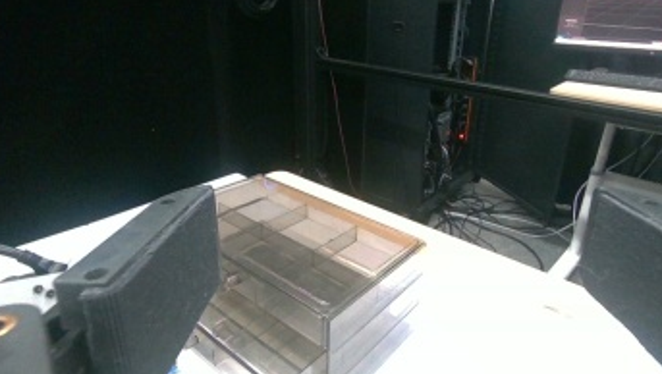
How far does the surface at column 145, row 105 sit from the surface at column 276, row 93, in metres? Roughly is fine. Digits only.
0.45

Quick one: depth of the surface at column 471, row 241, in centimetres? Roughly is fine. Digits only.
189

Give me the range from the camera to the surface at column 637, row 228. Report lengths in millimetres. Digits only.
76

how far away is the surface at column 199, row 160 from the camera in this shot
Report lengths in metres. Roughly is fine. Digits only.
1.32

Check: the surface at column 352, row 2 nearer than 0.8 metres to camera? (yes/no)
No

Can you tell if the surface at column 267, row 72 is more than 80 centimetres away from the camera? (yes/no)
Yes

